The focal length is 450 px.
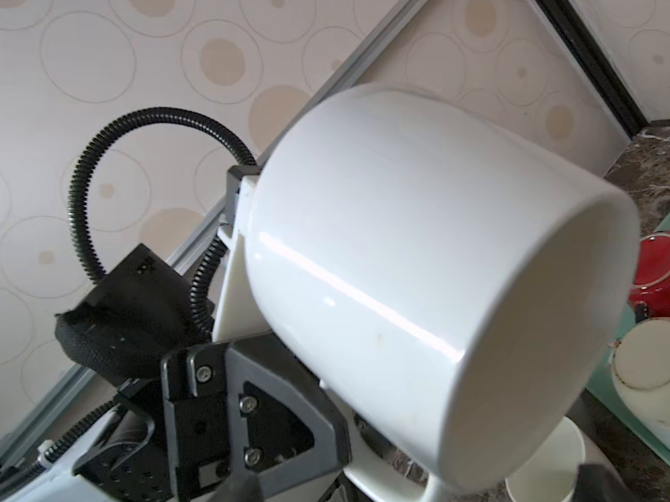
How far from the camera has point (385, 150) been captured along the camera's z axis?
0.364 ft

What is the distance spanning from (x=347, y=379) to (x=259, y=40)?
2.065 ft

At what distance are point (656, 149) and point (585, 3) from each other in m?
0.248

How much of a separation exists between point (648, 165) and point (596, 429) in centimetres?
41.0

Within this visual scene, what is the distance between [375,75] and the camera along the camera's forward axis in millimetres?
679

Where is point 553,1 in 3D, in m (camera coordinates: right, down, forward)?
(0.356, -0.382, 0.666)

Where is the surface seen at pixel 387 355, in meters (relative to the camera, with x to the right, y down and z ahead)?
(0.012, 0.021, 0.099)

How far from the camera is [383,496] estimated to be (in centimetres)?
15.2

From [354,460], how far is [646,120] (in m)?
0.834

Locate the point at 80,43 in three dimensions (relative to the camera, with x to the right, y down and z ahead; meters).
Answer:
(-0.309, -0.246, 0.629)

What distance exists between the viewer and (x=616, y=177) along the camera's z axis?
0.671 m

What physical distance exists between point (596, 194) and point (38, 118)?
27.79 inches

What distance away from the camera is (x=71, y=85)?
0.637m

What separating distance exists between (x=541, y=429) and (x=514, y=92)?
0.709 meters

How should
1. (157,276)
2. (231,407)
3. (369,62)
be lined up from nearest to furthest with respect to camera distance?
(231,407)
(157,276)
(369,62)

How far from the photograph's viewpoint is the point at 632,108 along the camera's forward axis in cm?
71.2

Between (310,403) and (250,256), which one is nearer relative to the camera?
(250,256)

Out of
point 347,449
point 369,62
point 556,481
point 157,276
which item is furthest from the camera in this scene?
point 369,62

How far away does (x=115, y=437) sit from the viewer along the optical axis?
304 mm

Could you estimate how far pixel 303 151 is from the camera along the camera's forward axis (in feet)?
0.406

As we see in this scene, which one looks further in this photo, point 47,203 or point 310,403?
point 47,203

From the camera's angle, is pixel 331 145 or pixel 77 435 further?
pixel 77 435

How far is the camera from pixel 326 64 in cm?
66.9
